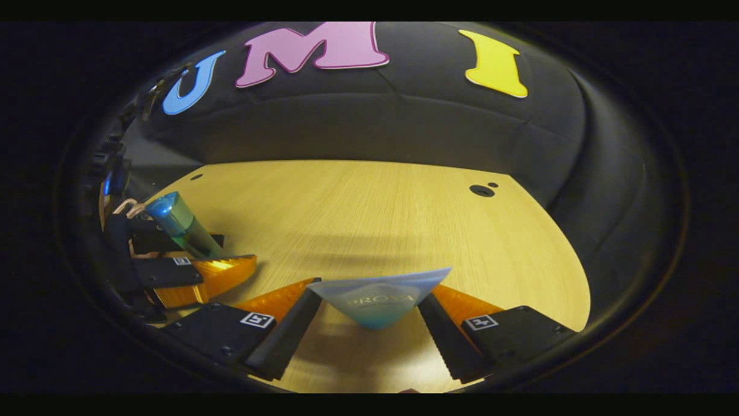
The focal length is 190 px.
The scene depth at the surface at <301, 157> is 49.8 cm.
The direct distance between the surface at <317, 105> and the pale wooden table at <374, 213> works out to 32.8 cm.
In camera coordinates, the pale wooden table at <374, 213> has a depth of 27.3 cm.
The distance from the camera to the surface at <300, 161> exceeds that to the surface at <440, 185> by 14.3 cm.
The estimated depth of the surface at <303, 286> from the camera is 12.3 cm.
distance from the surface at <440, 185> to the surface at <300, 161> is roughly 39.0 cm
The surface at <301, 157> and the surface at <433, 199> sit about 39.7 cm from each other.
